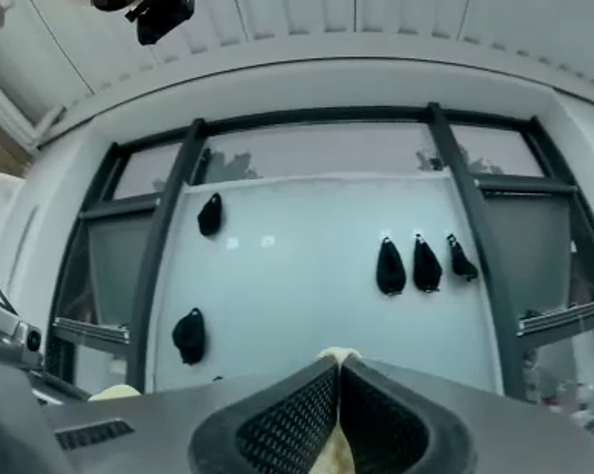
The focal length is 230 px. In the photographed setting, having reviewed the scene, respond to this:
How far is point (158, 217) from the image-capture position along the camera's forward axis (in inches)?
49.78

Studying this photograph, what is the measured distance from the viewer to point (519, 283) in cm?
80.0

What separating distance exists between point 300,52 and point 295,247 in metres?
1.219

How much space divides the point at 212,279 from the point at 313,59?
1.414 meters

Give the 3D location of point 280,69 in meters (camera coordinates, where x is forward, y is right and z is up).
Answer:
(1.290, -0.137, 1.037)

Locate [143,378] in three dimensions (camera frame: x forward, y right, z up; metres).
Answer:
(0.937, -0.757, -0.656)

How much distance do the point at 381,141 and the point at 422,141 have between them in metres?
0.280

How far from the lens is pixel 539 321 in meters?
0.650

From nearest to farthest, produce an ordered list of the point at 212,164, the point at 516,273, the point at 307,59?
1. the point at 516,273
2. the point at 307,59
3. the point at 212,164

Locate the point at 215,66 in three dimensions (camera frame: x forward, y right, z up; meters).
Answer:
(1.362, -0.580, 1.130)

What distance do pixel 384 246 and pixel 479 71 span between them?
1392mm

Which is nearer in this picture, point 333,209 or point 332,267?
point 332,267

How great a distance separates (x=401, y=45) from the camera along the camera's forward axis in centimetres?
115.5

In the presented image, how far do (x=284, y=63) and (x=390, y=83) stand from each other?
2.240 ft

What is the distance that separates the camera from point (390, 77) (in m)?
1.216

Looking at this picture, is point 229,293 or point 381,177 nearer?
point 229,293

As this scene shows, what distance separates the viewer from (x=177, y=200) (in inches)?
54.05

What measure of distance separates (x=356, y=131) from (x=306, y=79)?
0.469m

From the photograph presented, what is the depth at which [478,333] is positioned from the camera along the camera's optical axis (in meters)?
0.774

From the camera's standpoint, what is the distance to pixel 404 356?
819 mm

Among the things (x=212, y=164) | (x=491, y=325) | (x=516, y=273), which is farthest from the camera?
(x=212, y=164)

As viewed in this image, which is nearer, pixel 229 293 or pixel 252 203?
pixel 229 293

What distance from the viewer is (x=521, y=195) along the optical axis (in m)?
0.969
